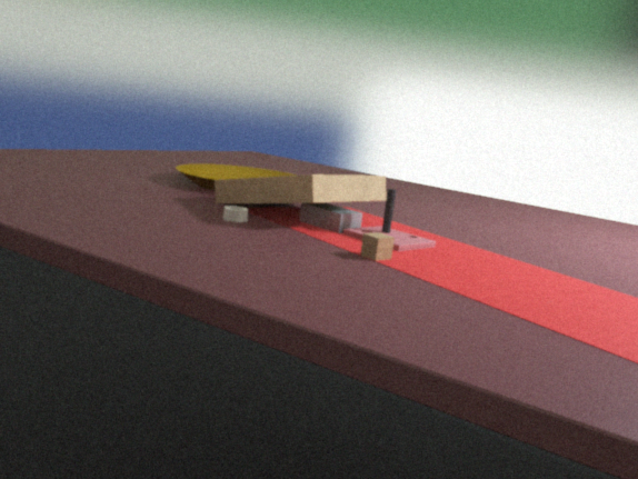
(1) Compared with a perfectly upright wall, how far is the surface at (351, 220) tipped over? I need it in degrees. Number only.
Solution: 0
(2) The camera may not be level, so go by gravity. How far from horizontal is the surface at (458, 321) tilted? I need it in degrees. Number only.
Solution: 0
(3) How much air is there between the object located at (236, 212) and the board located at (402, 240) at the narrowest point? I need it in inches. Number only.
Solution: 5.5
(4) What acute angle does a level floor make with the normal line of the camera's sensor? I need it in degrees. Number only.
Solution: 12
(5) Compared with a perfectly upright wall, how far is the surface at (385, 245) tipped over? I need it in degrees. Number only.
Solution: 0
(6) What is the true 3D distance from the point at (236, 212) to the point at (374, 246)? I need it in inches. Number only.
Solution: 9.2
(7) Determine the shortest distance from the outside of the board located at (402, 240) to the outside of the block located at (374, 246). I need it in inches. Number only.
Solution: 1.7
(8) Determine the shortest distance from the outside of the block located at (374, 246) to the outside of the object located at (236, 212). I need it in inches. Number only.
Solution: 8.2
